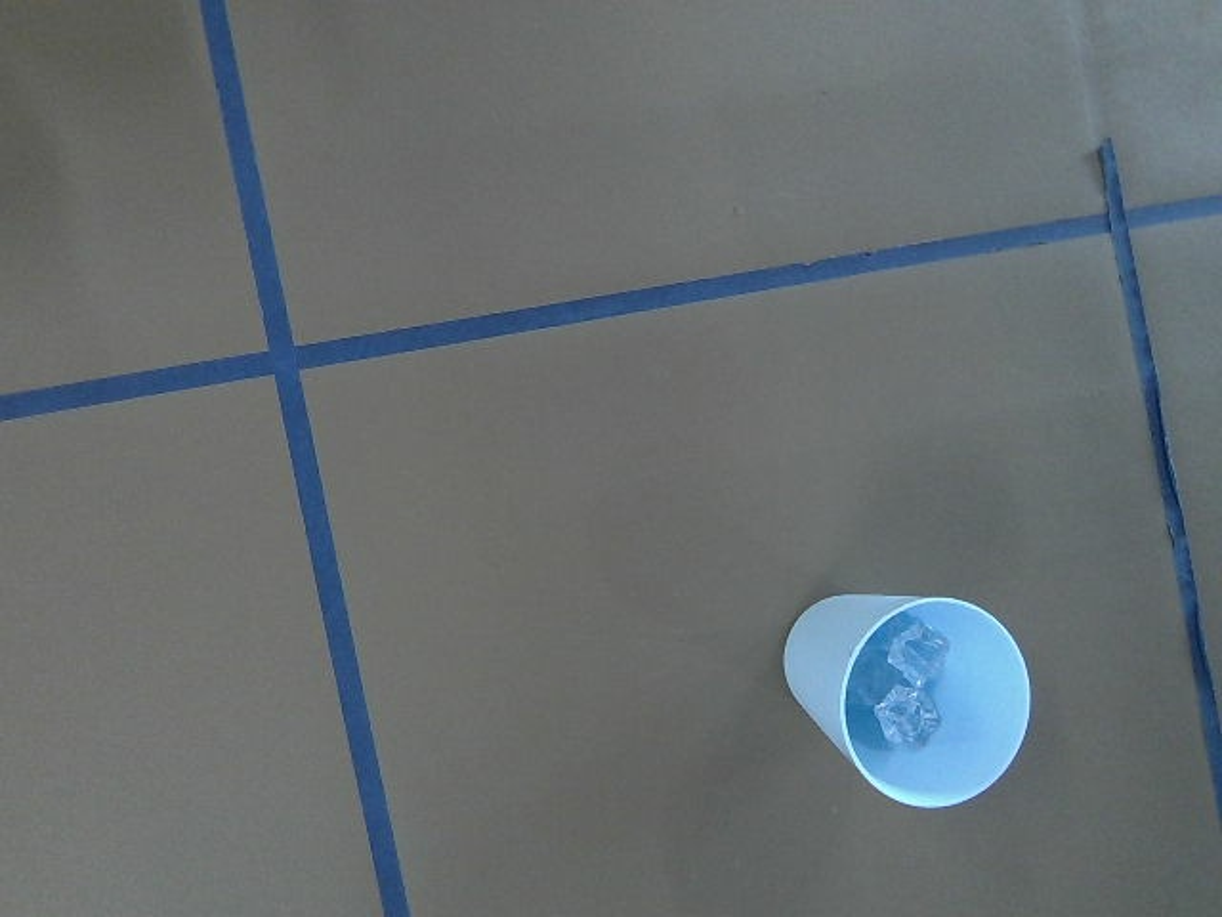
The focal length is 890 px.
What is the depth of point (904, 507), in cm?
41.4
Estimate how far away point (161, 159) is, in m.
0.36
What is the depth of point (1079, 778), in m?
0.43
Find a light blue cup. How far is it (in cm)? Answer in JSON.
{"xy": [982, 692], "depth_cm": 35.4}
